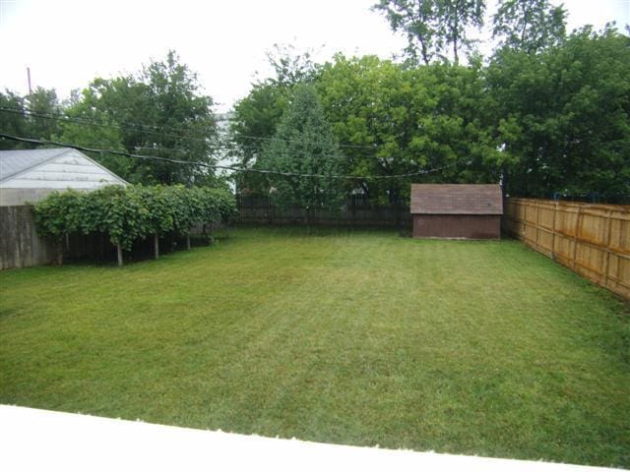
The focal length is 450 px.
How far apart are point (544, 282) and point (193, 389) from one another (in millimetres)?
8641

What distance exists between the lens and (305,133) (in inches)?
826

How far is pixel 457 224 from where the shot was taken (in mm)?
20688

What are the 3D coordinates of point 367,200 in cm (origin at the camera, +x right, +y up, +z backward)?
(314, 214, -2653)

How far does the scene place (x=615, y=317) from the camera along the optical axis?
7.43 meters

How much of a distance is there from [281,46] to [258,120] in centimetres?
514

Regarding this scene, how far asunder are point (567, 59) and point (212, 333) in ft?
71.3

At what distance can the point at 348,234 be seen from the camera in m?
22.9

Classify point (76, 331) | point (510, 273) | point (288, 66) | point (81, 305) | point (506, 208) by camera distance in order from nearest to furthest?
point (76, 331) → point (81, 305) → point (510, 273) → point (506, 208) → point (288, 66)

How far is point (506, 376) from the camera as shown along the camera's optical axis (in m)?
5.03

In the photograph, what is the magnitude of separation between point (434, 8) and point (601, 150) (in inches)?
610

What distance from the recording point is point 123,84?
85.7 feet

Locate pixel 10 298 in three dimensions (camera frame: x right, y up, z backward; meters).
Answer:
(-6.03, -1.24, -8.81)

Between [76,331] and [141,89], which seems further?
[141,89]

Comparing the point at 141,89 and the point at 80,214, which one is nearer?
the point at 80,214

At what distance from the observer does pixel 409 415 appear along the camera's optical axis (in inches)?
162

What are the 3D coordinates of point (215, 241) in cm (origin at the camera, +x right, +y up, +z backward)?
(-430, -23, -1919)

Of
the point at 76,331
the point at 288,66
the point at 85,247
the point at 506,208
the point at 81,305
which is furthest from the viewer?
the point at 288,66

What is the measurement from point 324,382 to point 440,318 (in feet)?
10.6

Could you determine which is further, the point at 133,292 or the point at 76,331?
the point at 133,292

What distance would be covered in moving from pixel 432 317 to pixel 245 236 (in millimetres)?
15309

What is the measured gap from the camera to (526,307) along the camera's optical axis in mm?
8102

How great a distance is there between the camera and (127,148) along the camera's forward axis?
1004 inches
